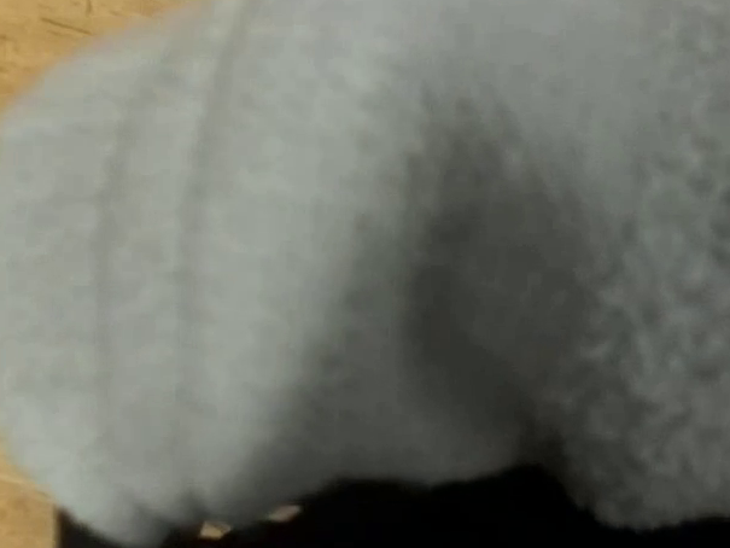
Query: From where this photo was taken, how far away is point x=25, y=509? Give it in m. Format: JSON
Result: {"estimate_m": 0.227}
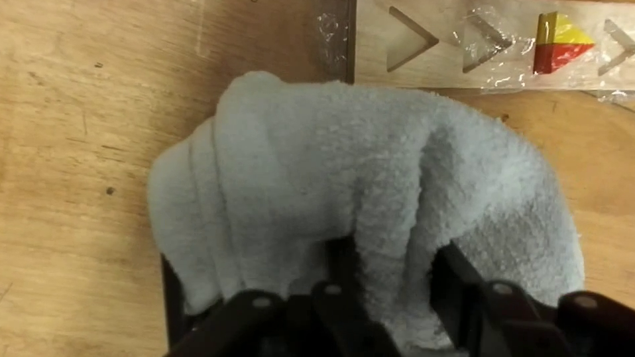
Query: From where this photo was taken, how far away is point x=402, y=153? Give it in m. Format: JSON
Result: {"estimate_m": 0.148}
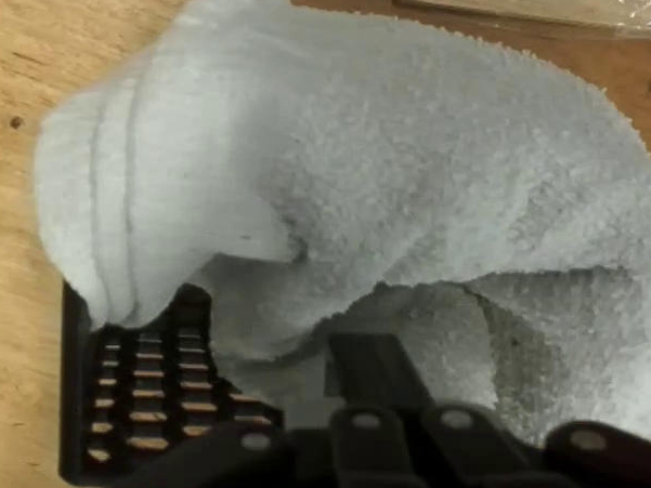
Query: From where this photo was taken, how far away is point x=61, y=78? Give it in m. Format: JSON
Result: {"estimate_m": 0.289}
